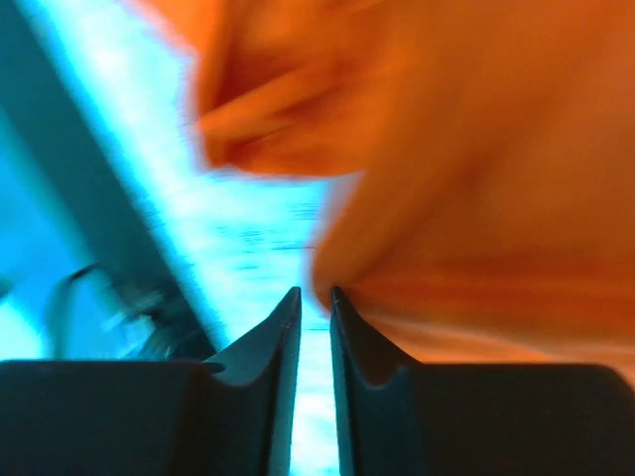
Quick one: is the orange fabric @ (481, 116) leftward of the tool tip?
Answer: No
